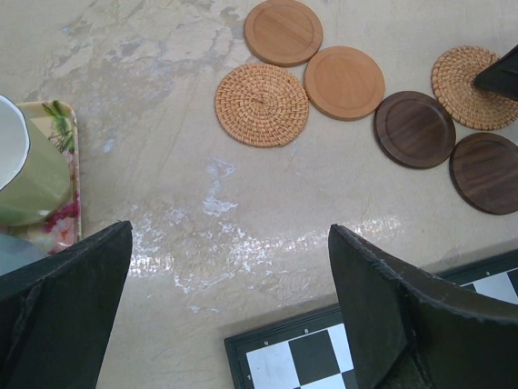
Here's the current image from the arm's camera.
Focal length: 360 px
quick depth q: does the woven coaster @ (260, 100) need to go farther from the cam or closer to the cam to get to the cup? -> Closer
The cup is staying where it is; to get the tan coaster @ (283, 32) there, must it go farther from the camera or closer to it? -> Closer
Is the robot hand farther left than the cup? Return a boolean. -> False
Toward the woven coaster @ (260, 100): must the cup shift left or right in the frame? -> Right
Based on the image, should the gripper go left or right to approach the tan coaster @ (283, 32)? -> Right
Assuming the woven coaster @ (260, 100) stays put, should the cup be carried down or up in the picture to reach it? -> Up
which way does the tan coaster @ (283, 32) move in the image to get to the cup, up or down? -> Down
